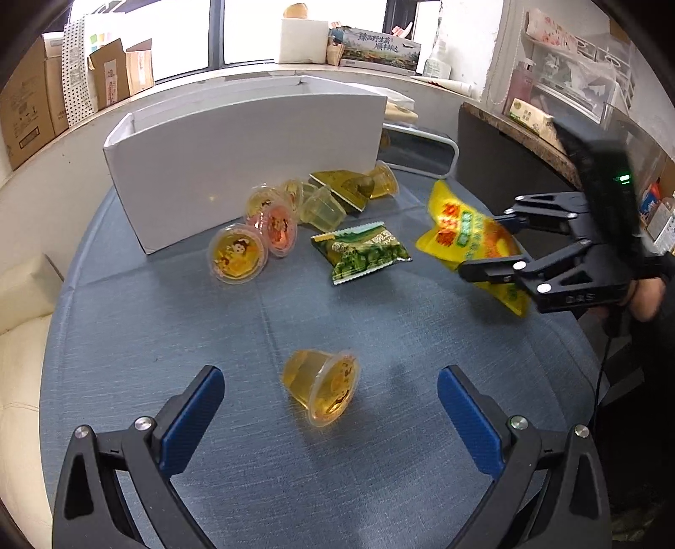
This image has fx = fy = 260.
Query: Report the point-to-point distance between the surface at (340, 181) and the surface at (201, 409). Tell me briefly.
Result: Best guess: 23.1 centimeters.
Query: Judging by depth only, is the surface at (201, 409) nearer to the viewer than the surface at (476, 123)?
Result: yes
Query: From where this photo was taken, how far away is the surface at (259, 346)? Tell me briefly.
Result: Estimated at 16.6 centimeters.
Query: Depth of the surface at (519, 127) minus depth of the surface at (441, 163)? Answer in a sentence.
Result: The surface at (519, 127) sits 10.9 centimeters further back.
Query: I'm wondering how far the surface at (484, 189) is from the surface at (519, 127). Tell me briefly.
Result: Around 38.8 centimeters.
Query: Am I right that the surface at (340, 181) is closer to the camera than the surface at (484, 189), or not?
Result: yes
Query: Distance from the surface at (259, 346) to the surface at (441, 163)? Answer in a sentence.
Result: It comes to 35.1 centimeters.
